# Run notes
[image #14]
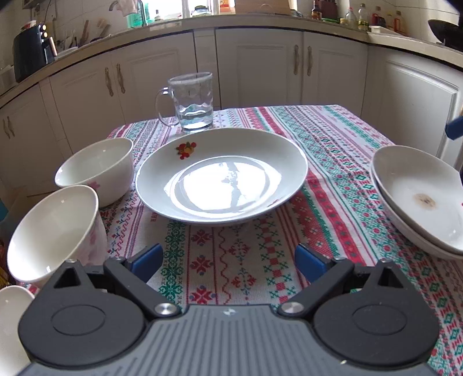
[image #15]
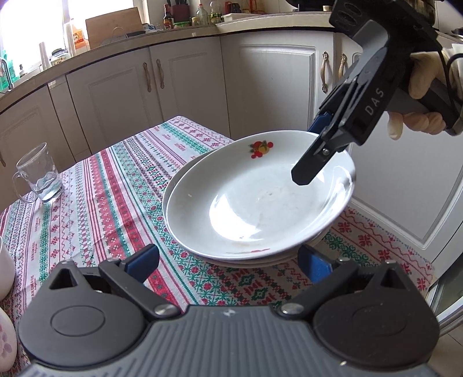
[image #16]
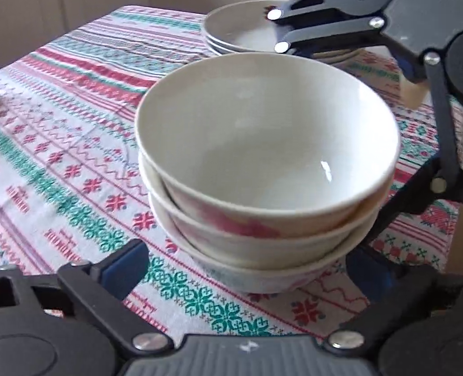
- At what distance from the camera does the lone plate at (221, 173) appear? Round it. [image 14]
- 26 cm
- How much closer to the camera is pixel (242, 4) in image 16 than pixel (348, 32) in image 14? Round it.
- 27 cm
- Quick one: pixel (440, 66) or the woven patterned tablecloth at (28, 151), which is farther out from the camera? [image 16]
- the woven patterned tablecloth at (28, 151)
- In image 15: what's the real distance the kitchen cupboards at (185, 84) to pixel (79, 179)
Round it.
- 77 cm
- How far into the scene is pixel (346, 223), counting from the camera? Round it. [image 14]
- 18 cm
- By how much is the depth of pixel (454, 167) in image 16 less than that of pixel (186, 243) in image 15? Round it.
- 4 cm
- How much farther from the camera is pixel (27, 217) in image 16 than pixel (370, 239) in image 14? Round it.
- 5 cm
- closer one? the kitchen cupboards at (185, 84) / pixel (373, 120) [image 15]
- pixel (373, 120)
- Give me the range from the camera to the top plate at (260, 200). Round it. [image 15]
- 20 cm
